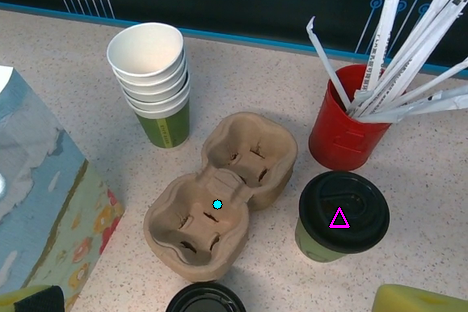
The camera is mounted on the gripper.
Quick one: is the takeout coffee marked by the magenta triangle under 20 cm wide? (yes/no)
yes
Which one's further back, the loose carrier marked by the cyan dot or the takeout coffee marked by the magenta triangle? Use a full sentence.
Between the loose carrier marked by the cyan dot and the takeout coffee marked by the magenta triangle, the more distant from the lens is the loose carrier.
